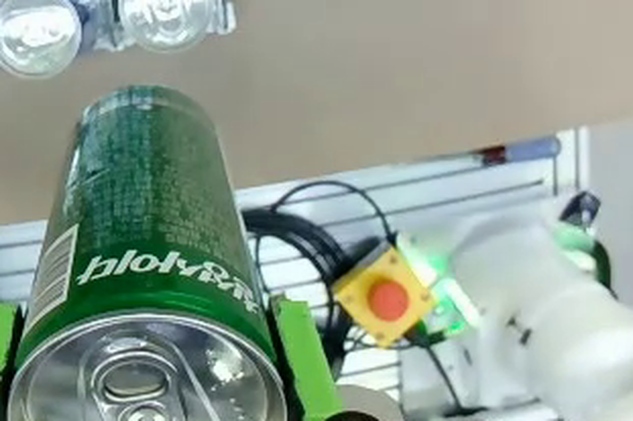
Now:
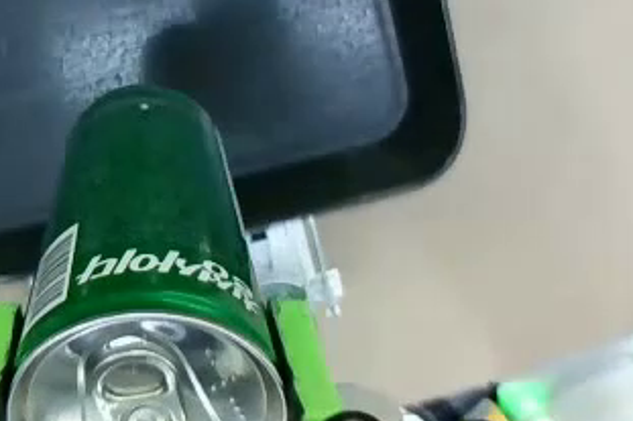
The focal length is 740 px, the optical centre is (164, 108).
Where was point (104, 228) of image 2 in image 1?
on the gripper
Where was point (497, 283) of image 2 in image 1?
[397, 47]
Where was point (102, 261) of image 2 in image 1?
on the gripper
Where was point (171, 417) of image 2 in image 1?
moved
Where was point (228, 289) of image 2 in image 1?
on the gripper
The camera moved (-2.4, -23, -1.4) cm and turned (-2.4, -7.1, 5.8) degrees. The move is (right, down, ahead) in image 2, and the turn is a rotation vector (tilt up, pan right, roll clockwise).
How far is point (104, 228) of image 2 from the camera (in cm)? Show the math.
In image 1: it moves with the camera, so can't triangulate
Estimated depth ≈ 14.8 cm
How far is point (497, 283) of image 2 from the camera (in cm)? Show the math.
In image 1: (397, 47)
Lens distortion: too large to triangulate
Estimated depth ≈ 53.6 cm
